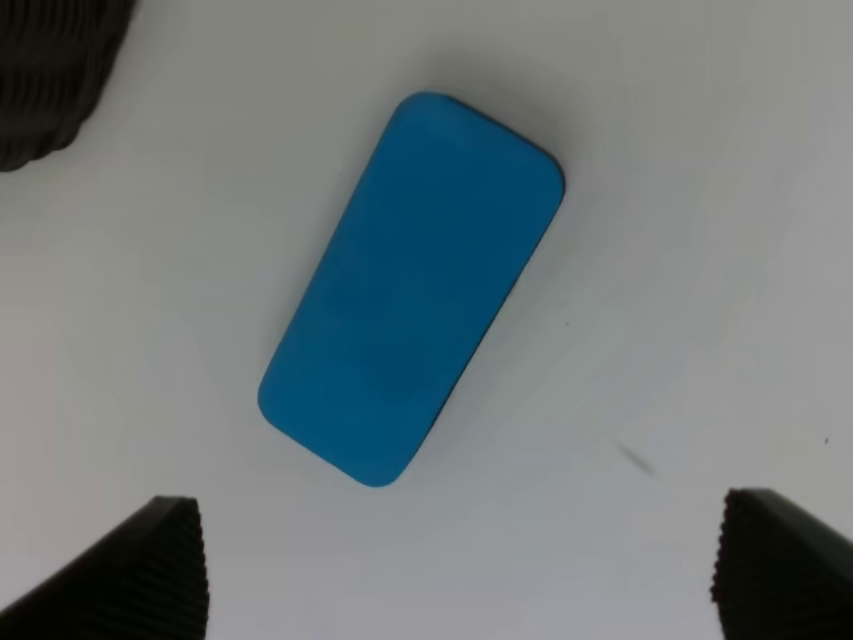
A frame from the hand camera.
Only counting the approach direction, the flat blue rounded-rectangle eraser at (411, 286) is forward of the fingertip plane by 110 mm.
The left-right offset of the flat blue rounded-rectangle eraser at (411, 286) with respect to the end effector is 9 mm left.
